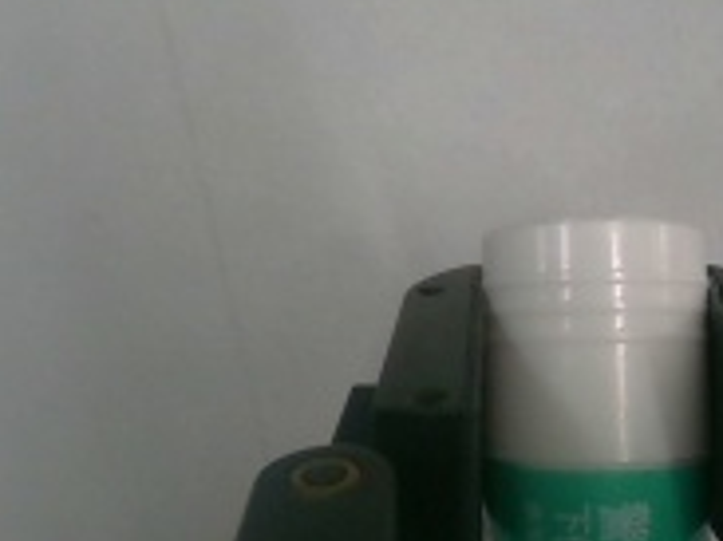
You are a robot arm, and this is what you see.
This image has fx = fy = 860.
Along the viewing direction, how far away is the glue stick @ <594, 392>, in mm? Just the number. 73
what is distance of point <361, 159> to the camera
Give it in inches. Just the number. 5.3
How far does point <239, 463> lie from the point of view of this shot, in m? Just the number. 0.128
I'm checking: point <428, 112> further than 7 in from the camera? No.
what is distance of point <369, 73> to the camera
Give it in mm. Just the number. 139
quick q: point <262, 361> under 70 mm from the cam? No.
